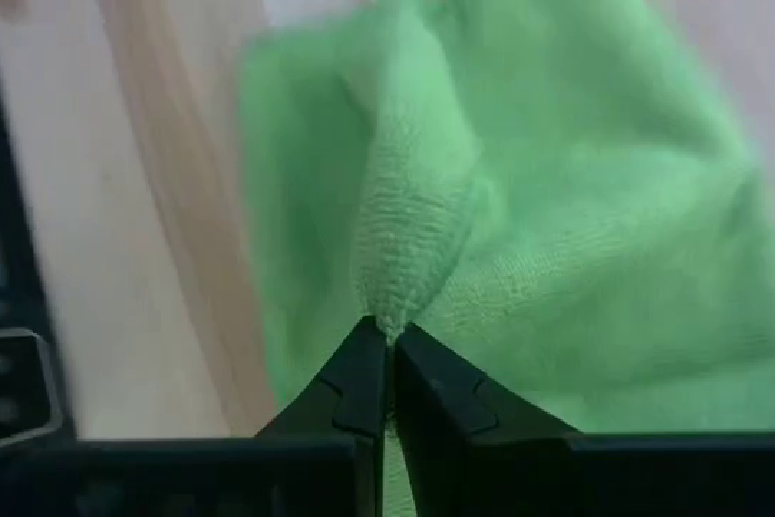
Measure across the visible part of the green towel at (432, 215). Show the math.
Real size ≈ 19.1 cm
Endpoints: (251, 215), (768, 215)
Size in pixels = 768 - 251 = 517 px
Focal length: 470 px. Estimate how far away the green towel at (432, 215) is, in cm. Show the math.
Depth = focal length · real size / size in pixels = 470 · 19.1 / 517 = 17.4 cm
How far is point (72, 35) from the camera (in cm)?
23.1
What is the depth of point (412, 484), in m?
0.088
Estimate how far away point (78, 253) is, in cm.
21.5
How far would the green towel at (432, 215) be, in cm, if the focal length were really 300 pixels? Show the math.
Depth = focal length · real size / size in pixels = 300 · 19.1 / 517 = 11.1 cm
